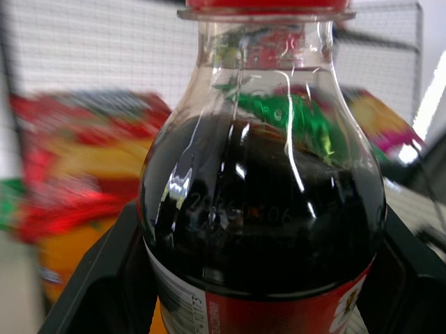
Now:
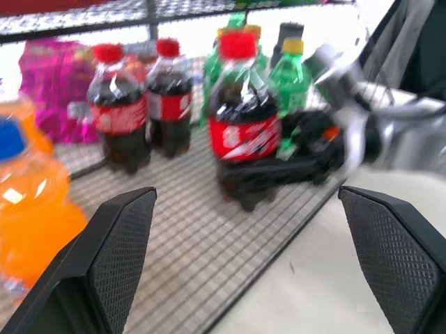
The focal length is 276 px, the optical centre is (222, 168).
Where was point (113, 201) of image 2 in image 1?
on the gripper
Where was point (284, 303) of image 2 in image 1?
out of view
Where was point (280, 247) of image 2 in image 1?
out of view
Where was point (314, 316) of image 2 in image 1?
out of view
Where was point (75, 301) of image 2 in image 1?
on the gripper
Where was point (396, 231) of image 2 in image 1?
on the gripper
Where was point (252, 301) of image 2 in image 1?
out of view
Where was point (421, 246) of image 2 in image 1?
on the gripper
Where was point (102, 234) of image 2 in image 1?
on the gripper
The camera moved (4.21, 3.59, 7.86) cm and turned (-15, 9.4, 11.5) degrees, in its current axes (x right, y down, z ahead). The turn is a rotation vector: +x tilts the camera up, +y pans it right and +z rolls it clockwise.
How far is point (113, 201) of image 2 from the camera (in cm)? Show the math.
Match in image 1: it moves with the camera, so can't triangulate
Depth ≈ 8.1 cm
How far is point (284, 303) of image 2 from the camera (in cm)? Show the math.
Match in image 1: out of view, so can't triangulate
Depth ≈ 23.9 cm
